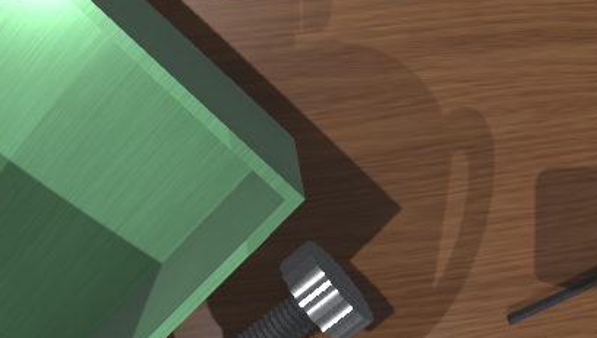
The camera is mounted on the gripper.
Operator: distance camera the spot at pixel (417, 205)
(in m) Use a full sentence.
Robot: Along the camera's viewing axis, the spot at pixel (417, 205) is 0.243 m out.
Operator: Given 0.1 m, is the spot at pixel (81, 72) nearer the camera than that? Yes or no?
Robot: No
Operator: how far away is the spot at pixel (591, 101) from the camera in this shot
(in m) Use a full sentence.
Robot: The spot at pixel (591, 101) sits 0.237 m from the camera.
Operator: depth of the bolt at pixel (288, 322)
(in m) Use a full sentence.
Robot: The distance between the camera and the bolt at pixel (288, 322) comes out to 0.224 m.
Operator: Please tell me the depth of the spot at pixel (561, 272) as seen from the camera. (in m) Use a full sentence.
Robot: From the viewpoint of this photo, the spot at pixel (561, 272) is 0.253 m away.
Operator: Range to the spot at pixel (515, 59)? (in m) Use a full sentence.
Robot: The camera is separated from the spot at pixel (515, 59) by 0.232 m.
